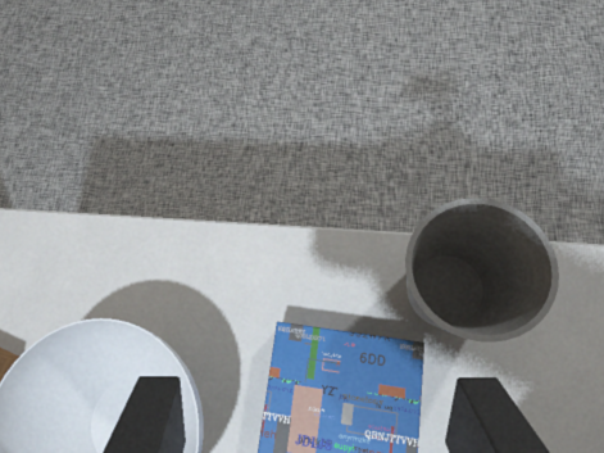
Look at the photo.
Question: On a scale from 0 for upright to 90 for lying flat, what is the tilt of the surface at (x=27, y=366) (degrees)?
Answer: 11

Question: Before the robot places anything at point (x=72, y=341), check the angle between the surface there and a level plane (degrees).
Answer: 68

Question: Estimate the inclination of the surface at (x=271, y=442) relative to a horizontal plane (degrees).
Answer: 0

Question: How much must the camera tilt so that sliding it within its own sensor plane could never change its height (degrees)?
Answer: 17

